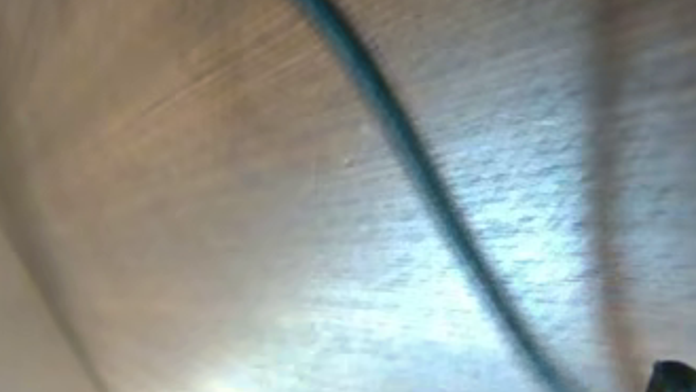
more distant: the spot at (606, 130) or the spot at (20, 378):
The spot at (20, 378).
which farther the spot at (218, 340) or the spot at (265, 1):
The spot at (218, 340).
farther of the spot at (34, 246) and the spot at (307, 136):
The spot at (34, 246).
depth of the spot at (542, 138):
14.5 centimetres.
the spot at (34, 246)–the spot at (606, 130) distance:
72.8 centimetres.
